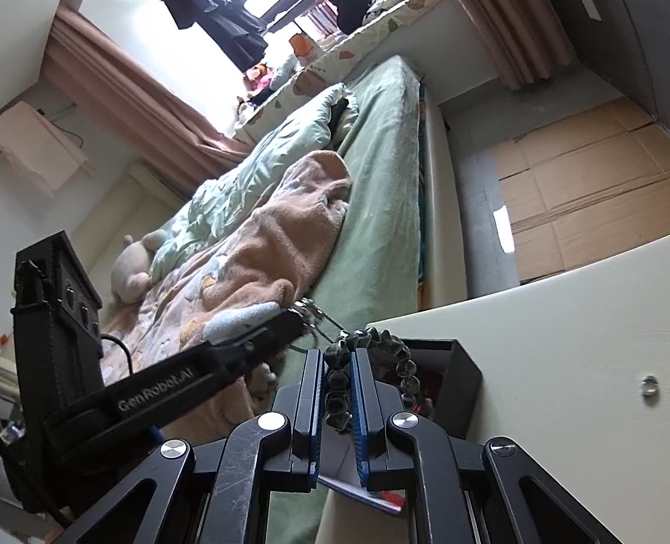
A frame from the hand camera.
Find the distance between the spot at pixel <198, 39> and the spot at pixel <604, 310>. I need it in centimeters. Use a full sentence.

The 3D distance between the spot at pixel <198, 39> and the spot at pixel <604, 310> comes to 277.0 centimeters.

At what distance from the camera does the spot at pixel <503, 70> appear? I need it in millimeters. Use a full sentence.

Seen from the camera, the spot at pixel <503, 70> lies at a depth of 1067 millimeters.

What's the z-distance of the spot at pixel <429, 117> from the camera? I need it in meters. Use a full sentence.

From where the picture was taken, the spot at pixel <429, 117> is about 1.017 meters away.

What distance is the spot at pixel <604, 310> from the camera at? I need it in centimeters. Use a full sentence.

The spot at pixel <604, 310> lies at roughly 16.9 centimeters from the camera.

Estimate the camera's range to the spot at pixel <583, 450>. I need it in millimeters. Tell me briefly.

The spot at pixel <583, 450> sits 128 millimeters from the camera.

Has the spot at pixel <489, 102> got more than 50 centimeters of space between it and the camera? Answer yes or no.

Yes.

